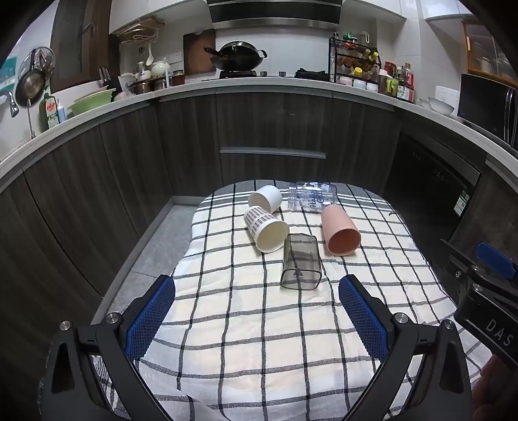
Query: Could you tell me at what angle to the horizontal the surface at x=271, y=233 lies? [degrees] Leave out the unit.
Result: 83
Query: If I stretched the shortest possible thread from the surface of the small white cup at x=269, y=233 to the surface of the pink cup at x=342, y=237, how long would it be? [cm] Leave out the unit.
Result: 7.2
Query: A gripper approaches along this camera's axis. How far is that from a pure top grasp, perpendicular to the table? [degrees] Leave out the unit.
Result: 54
